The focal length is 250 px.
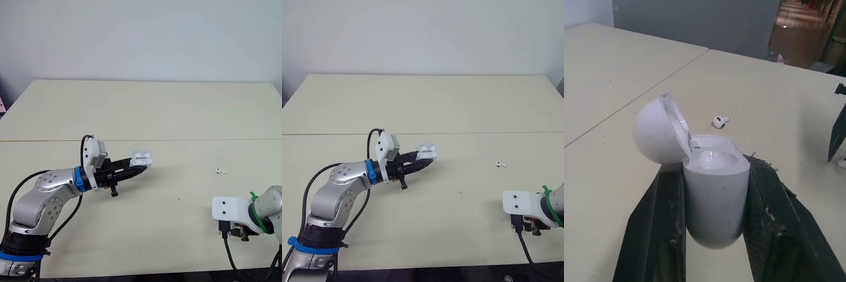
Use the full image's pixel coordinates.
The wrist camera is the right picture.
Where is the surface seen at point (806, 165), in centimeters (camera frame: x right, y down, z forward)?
(11.6, 2.9, 28.7)

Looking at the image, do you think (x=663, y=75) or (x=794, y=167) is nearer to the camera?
(x=794, y=167)

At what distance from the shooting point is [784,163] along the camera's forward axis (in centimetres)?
28.5

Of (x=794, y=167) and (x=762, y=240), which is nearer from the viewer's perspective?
(x=762, y=240)

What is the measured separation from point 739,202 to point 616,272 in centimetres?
3.7

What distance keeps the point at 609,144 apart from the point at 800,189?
212mm

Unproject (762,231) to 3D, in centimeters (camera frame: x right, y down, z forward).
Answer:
(1.5, 2.3, 6.4)

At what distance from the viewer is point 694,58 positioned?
23.42 inches

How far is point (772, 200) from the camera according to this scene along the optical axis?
0.065m

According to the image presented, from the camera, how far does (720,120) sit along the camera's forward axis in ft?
1.108

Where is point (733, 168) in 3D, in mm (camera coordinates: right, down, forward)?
(8, 8, 73)

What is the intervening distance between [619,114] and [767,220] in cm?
30.5

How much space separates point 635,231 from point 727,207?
0.026m

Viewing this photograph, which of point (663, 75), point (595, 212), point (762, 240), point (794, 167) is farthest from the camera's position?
point (663, 75)

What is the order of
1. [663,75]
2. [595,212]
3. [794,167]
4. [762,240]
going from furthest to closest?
[663,75] > [794,167] > [595,212] > [762,240]

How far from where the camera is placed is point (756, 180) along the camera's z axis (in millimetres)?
72

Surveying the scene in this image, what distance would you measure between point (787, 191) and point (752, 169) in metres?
0.012

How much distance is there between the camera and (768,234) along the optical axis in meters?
0.061

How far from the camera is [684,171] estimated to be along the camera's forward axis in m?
0.074

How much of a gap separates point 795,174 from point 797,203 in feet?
0.723

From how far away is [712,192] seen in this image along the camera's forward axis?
0.069m

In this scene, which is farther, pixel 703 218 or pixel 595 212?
pixel 595 212

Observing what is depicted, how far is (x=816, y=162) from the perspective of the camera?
0.969 ft
